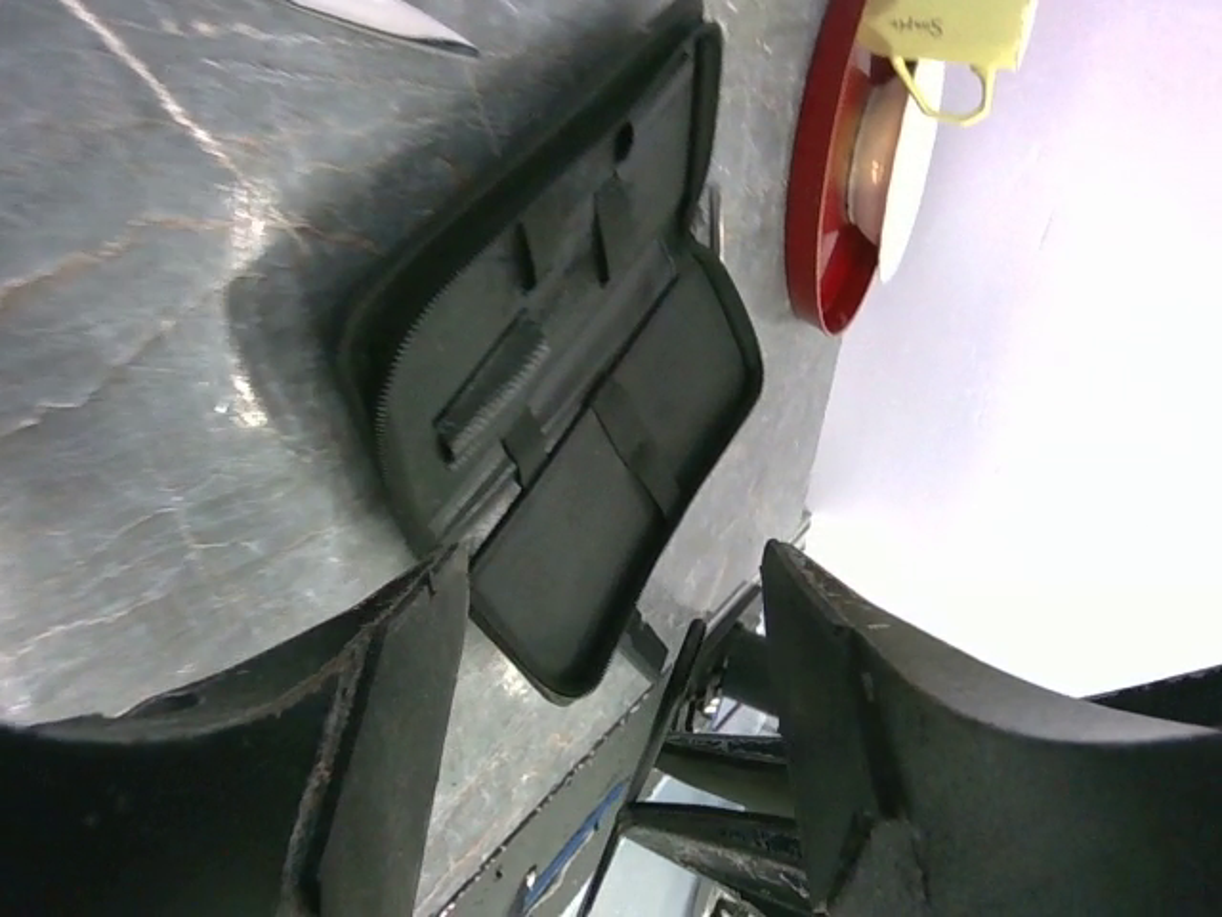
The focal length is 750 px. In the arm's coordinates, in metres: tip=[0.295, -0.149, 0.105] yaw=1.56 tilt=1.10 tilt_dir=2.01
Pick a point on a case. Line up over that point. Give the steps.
Case: at (548, 363)
Where the gripper would land: (278, 446)
Gap right in the image: about 0.114 m
Gap up in the image: about -0.013 m (measured parallel to the ground, though from here the point appears above the landing spot)
Image right, in the arm's axes = (cos(yaw), sin(yaw)) = (cos(1.56), sin(1.56)) = (0.011, 1.000)
Image up, in the arm's axes = (-sin(yaw), cos(yaw)) = (-1.000, 0.011)
Move = gap right * image right + gap up * image up = 0.114 * (0.011, 1.000) + (-0.013) * (-1.000, 0.011) = (0.014, 0.114) m
New position = tip + move = (0.295, -0.149) + (0.014, 0.114) = (0.309, -0.035) m
Length of the move = sqrt(0.014^2 + 0.114^2) = 0.115 m
Lined up already (within 0.02 m)? 0.115 >= 0.02, so no
